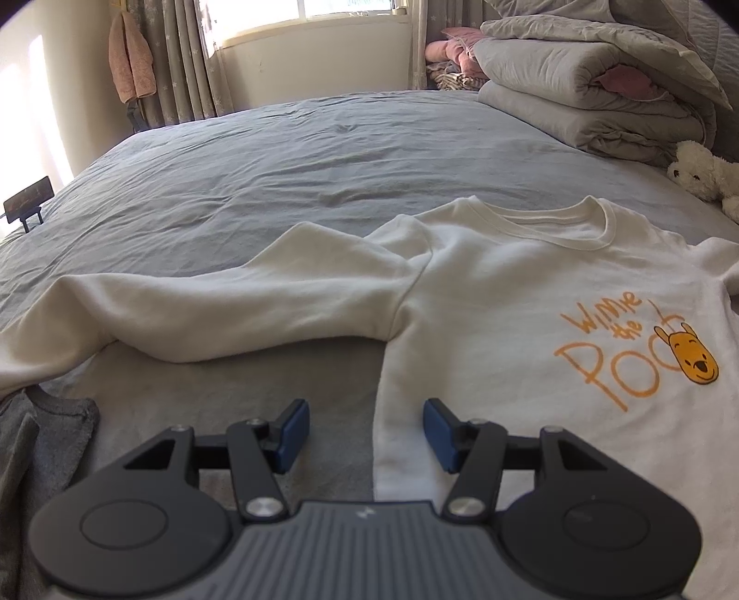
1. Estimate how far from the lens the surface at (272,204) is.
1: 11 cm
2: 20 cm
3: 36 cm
3: 36 cm
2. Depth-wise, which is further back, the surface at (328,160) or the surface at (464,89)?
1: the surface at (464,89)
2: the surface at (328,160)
1: the surface at (464,89)
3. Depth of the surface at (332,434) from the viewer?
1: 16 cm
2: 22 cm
1: 16 cm
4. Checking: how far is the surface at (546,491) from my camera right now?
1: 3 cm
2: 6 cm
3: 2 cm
2: 6 cm
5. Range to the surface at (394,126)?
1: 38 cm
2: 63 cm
2: 63 cm
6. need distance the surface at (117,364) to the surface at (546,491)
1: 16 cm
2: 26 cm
2: 26 cm
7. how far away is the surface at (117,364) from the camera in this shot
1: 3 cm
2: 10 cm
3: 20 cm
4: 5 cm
3: 20 cm
